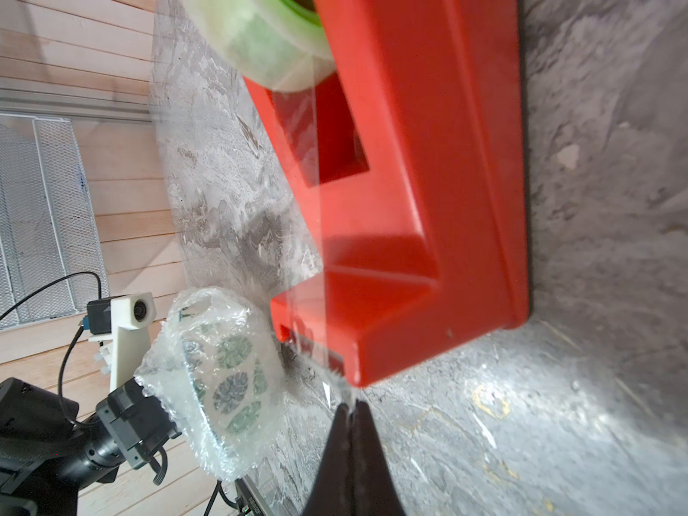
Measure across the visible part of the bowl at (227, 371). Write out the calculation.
Real size ≈ 12.4 cm
Opposite edges: (170, 309), (272, 442)
Size in the image = √((272 − 170)² + (442 − 309)²) = 168 px
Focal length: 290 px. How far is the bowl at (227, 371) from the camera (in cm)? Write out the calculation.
Distance = focal length × real size / size in the image = 290 × 12.4 / 168 = 21.4 cm
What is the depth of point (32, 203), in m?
0.530
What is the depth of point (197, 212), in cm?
45.0
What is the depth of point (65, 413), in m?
0.270
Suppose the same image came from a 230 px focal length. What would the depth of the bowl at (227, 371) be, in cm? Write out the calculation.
Distance = focal length × real size / size in the image = 230 × 12.4 / 168 = 17.0 cm
